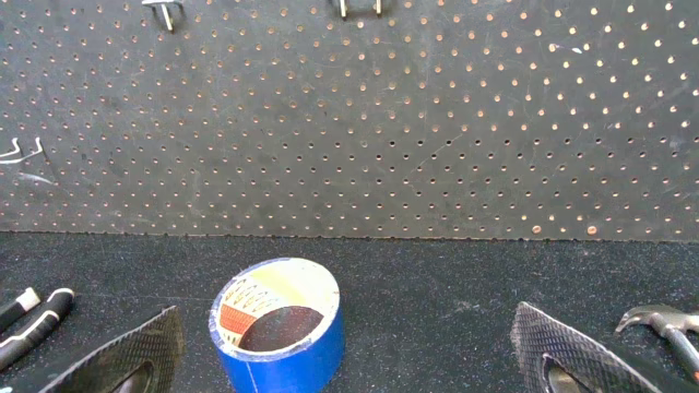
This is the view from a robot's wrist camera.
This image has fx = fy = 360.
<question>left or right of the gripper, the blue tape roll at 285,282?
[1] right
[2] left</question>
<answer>[2]</answer>
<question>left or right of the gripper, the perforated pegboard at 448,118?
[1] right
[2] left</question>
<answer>[1]</answer>
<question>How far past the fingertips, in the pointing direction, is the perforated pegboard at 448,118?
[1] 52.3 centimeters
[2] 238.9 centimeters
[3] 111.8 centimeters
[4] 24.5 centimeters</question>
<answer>[4]</answer>
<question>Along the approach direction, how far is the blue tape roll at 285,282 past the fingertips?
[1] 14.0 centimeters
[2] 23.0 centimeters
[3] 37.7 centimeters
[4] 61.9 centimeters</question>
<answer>[1]</answer>
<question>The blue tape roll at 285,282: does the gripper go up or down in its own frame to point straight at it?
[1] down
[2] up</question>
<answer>[1]</answer>
